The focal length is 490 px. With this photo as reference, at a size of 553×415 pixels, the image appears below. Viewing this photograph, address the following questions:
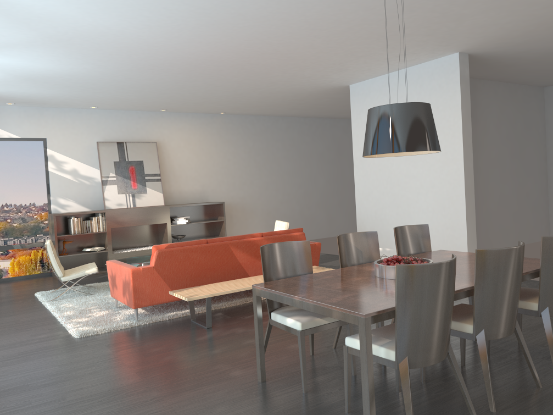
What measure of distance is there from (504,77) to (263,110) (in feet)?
16.2

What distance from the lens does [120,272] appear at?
550 cm

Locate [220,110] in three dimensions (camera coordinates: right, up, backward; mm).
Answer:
(-1226, 2115, -10637)

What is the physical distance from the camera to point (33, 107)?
8992mm

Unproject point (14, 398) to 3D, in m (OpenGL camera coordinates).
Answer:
(-1.90, -1.38, -3.53)

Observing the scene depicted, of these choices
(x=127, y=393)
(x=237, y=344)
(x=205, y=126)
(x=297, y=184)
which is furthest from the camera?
(x=297, y=184)

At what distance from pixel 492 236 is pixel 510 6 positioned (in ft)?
16.4

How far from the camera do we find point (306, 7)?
4754 mm

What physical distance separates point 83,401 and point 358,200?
20.2ft

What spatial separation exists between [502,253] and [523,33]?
429 centimetres

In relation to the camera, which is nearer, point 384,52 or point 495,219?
point 384,52

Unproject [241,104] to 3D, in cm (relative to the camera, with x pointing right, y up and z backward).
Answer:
(-71, 212, -1003)

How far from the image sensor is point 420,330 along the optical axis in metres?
2.62

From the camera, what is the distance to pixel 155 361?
4.14m

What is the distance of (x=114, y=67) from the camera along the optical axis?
6575mm

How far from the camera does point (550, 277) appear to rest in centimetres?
342

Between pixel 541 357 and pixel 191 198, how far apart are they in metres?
8.12

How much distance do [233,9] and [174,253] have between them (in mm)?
2623

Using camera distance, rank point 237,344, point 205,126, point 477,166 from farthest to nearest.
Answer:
1. point 205,126
2. point 477,166
3. point 237,344

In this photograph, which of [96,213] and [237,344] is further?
[96,213]

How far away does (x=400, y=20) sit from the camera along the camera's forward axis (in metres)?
5.29

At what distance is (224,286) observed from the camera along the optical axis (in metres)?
5.35

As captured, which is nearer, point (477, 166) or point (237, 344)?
point (237, 344)
